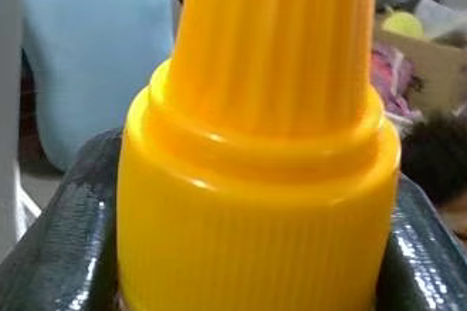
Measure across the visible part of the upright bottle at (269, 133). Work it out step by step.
Real span ≈ 3.0 cm
Edge pixels: (125, 133), (395, 133)
Apparent span = 395 − 125 = 270 px
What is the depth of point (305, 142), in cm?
5.6
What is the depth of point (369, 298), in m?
0.06
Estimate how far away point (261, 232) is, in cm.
5.5
